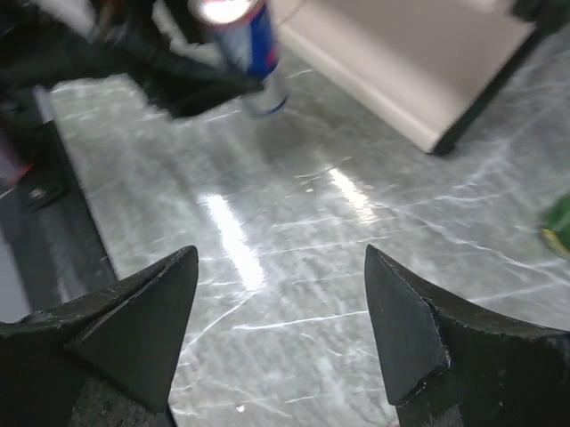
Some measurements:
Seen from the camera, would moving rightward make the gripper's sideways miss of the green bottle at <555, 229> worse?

no

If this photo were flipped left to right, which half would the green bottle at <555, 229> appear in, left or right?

left

